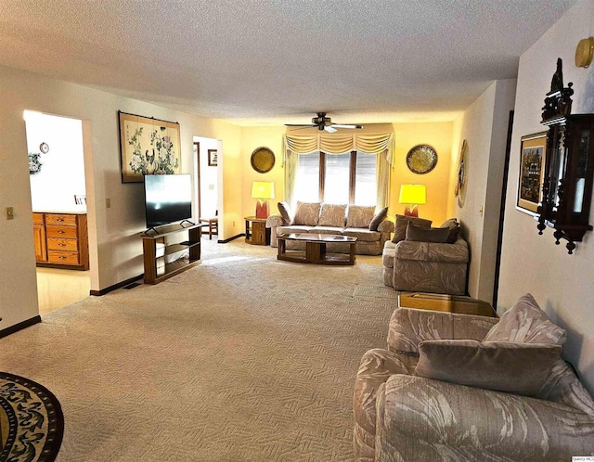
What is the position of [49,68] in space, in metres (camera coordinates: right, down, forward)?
(-2.21, -1.46, 3.68)

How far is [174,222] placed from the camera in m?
6.01

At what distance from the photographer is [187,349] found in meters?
3.48

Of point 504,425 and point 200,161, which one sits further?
point 200,161

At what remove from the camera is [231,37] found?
277cm

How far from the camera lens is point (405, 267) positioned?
5.17m

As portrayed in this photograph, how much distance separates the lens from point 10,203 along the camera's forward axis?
3771mm

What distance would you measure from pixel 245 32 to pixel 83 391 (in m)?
2.64

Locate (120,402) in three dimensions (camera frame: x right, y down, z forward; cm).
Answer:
(-115, 112, 268)

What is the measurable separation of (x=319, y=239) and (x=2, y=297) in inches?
166

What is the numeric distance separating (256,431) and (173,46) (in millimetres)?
2667

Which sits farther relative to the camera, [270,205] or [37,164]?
[270,205]

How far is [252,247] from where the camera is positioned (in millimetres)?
8031

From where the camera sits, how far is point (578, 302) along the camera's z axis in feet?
6.48

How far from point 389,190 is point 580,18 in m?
5.87

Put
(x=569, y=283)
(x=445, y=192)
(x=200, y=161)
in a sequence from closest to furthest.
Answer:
(x=569, y=283)
(x=445, y=192)
(x=200, y=161)

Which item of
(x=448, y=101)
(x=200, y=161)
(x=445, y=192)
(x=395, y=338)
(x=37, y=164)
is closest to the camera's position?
(x=395, y=338)

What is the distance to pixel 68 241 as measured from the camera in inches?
237

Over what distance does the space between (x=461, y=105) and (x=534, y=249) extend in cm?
355

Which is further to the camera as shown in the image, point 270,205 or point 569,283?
point 270,205

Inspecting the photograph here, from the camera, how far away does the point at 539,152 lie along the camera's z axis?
2615mm

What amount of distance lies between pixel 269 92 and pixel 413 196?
3.70 metres

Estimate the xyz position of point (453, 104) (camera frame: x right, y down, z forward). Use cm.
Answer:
(211, -171, 556)
